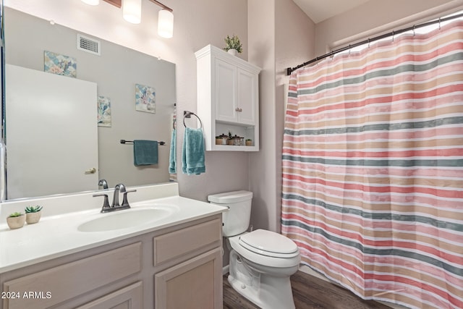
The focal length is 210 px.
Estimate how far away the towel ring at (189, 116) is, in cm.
165.5
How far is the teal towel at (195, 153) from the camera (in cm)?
157.1
